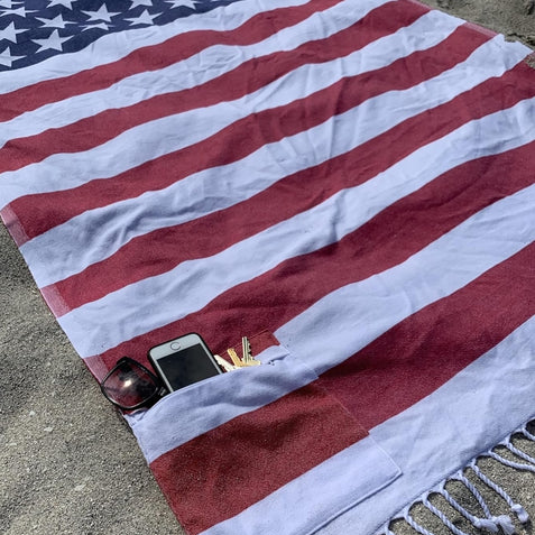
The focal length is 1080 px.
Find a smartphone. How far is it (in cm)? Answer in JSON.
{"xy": [183, 361], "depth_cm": 126.1}
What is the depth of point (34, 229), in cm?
144.9
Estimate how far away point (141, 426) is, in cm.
120.8
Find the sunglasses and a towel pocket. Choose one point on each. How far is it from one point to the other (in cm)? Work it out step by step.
Sunglasses: pixel (131, 386), depth ≈ 123.7 cm
Towel pocket: pixel (257, 460), depth ≈ 119.4 cm
Difference in the image plane ≈ 16.4 cm
Depth difference = 123.7 − 119.4 = 4.3 cm
Distance = √(difference in the image plane² + depth difference²) = √(16.4² + 4.3²) = 17.0 cm
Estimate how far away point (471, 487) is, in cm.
118.6
